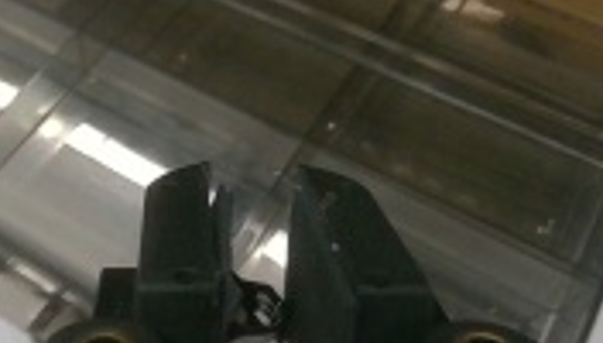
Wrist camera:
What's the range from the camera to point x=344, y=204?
around 9.5 cm
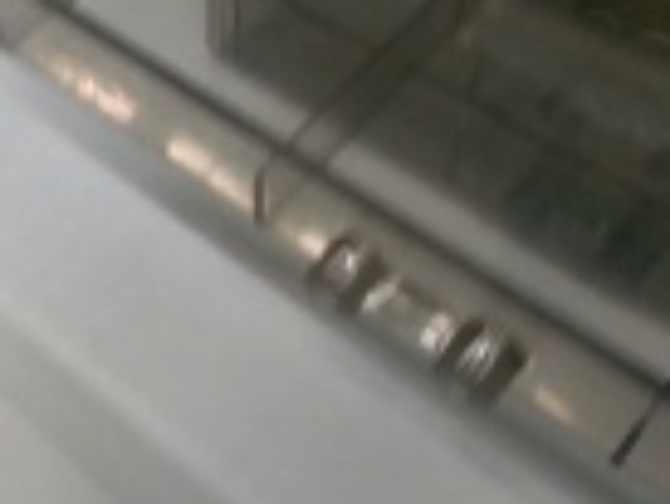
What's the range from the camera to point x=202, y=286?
around 27.2 cm
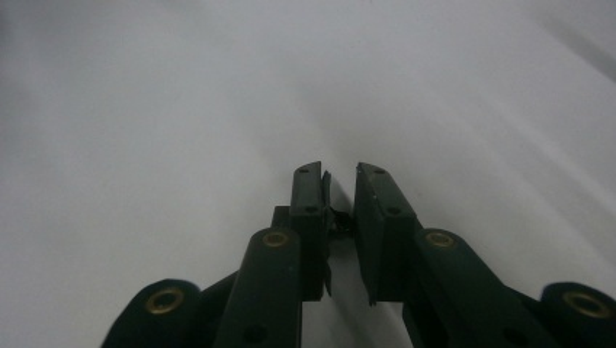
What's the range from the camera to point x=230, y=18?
around 15.3 cm
